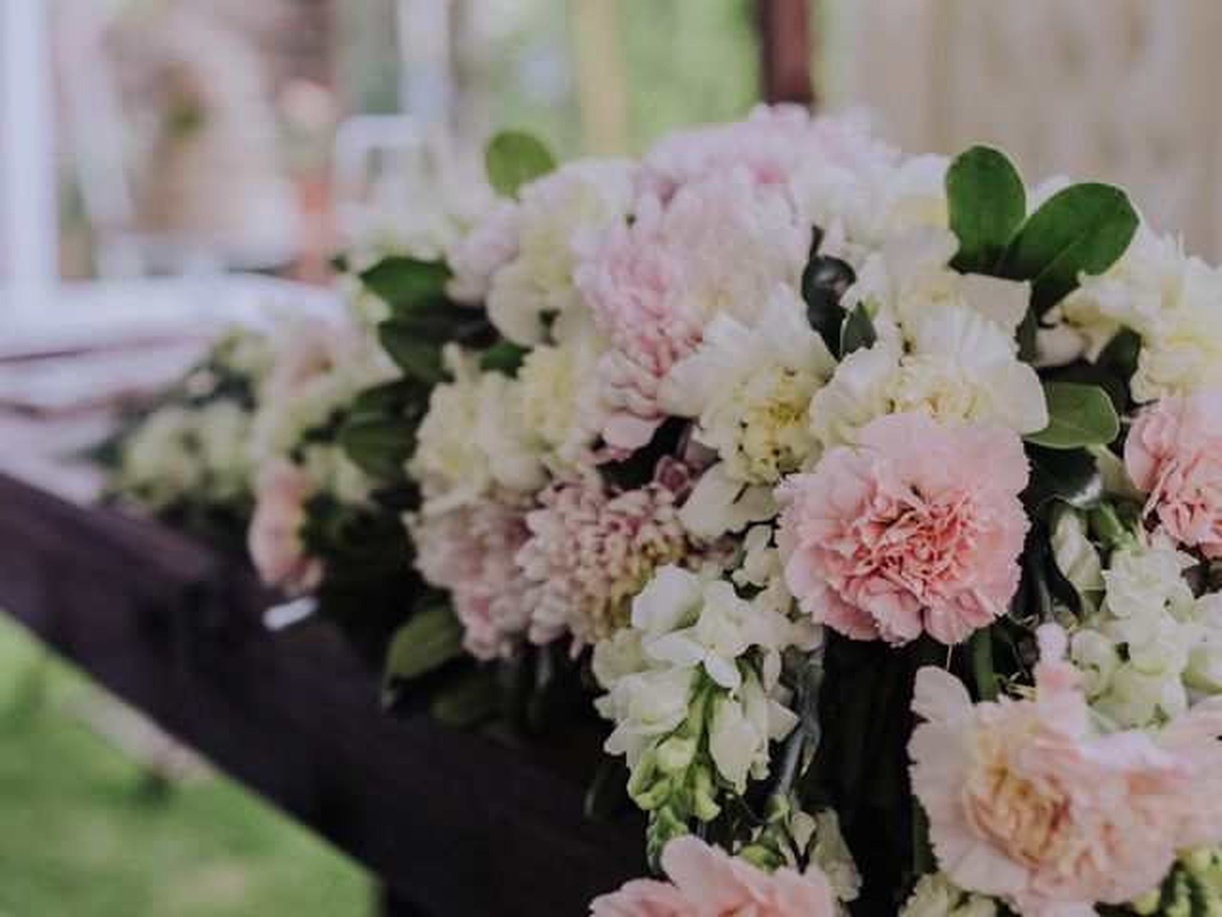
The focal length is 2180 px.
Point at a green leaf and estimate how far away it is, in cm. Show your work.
Location: (1070, 241)
Opposite edges: (1016, 279), (1127, 195)
Size in the image = √((1127 − 1016)² + (279 − 195)²) = 139 px
Real size ≈ 4.2 cm
Depth = focal length × real size ÷ size in the image = 2180 × 4.2 ÷ 139 = 65.9 cm
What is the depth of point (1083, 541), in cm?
61.0
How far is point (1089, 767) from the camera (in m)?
0.519
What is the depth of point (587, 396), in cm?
68.3
